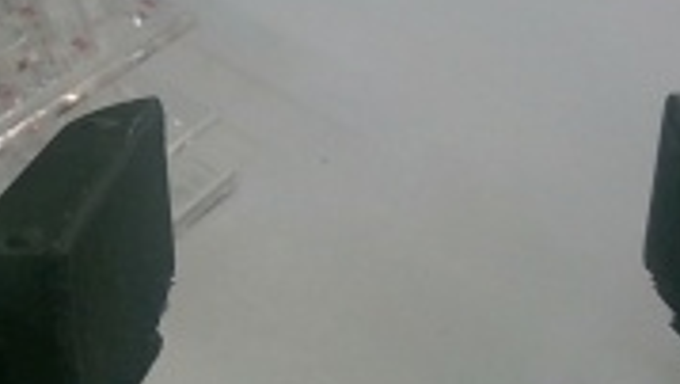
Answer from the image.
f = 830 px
<question>So how far away from us is point 632,100 in this picture (cm)? No need to be exact.</question>
<answer>29</answer>
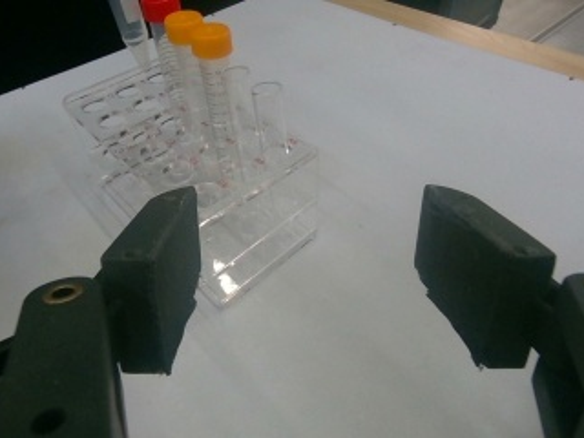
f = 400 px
<question>So how far away from us is point 334,66 in this picture (cm)? No need to be exact.</question>
<answer>41</answer>
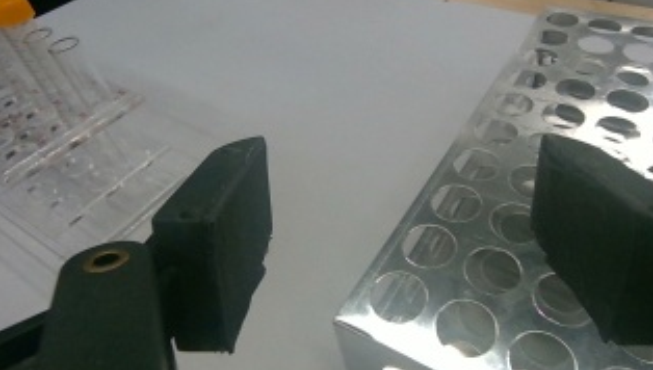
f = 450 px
<question>So how far away from us is point 643,325 in this picture (cm)? No need to be exact.</question>
<answer>7</answer>
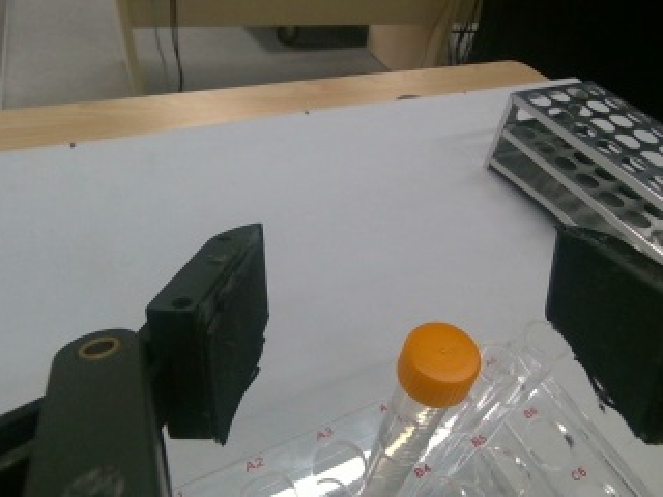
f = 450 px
<question>So how far away from us is point 390,145 in this picture (cm)? No need to be exact.</question>
<answer>41</answer>
